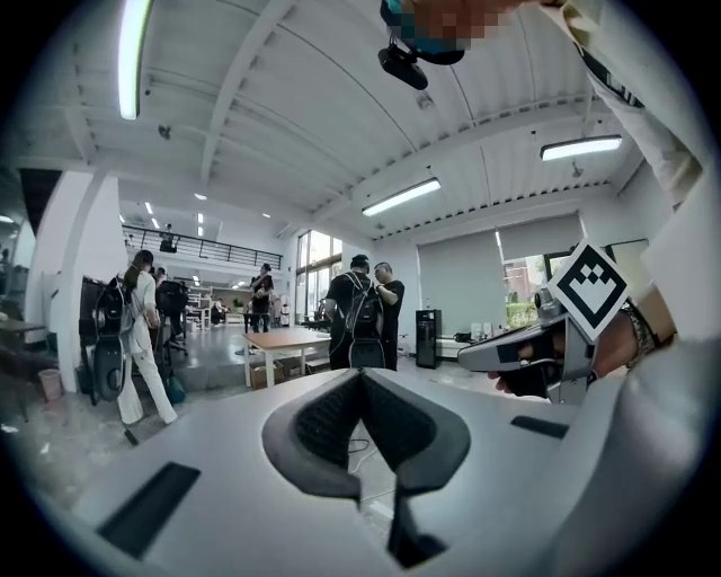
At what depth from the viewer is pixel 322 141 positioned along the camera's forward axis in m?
1.513

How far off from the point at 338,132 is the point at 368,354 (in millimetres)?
2230

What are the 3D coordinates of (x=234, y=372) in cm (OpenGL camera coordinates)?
(-174.3, -119.6, -194.5)

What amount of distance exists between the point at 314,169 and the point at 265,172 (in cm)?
69.8

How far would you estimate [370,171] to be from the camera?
1.966m

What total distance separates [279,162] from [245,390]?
3032mm

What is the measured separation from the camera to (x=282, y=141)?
1.457 m

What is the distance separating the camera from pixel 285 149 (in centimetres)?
156.9

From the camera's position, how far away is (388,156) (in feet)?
5.586

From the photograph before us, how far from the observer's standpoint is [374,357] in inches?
56.66

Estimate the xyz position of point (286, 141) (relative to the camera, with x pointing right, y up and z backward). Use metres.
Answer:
(-0.801, 1.627, -1.466)

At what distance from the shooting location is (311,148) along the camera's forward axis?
1591 millimetres

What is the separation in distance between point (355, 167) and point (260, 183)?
1392mm

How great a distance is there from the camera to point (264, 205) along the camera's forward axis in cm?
239.1

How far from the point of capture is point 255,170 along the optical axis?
1.815 m

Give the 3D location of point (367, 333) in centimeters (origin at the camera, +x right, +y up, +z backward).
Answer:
(8.1, -41.2, -151.2)
